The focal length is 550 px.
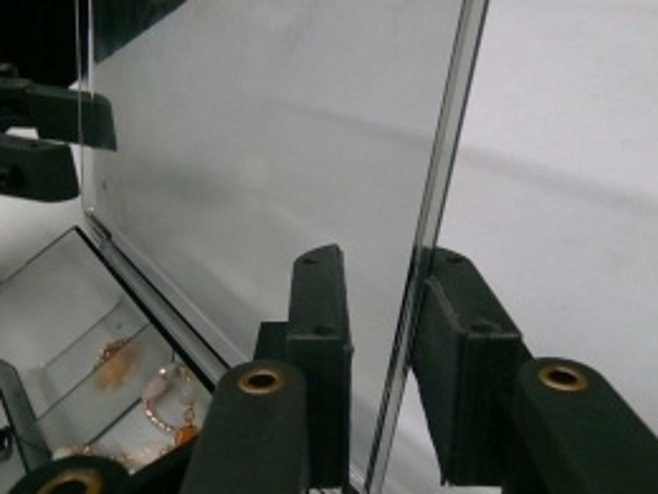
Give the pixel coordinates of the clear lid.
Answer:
(277, 178)

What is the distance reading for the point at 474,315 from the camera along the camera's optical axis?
7.8 cm

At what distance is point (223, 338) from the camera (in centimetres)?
16.6

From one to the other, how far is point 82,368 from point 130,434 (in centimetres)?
5.2

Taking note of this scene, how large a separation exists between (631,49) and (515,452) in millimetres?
244

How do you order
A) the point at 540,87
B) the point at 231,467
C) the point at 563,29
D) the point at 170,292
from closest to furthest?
the point at 231,467
the point at 170,292
the point at 540,87
the point at 563,29

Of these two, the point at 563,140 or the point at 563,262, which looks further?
the point at 563,140

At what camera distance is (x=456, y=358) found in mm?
75

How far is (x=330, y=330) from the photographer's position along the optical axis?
0.076m

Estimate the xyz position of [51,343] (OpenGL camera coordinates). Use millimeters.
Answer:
(-123, -43, -242)

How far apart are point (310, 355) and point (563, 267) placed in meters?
0.139

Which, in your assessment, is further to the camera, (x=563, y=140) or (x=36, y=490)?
(x=563, y=140)

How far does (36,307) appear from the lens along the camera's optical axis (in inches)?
9.11

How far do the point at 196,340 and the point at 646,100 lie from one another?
0.202 m

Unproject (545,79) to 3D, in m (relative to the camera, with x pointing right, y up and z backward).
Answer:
(0.103, 0.079, -0.261)

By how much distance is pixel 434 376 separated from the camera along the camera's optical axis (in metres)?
0.083

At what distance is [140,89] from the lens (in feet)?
0.609

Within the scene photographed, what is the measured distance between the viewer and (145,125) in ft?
0.610
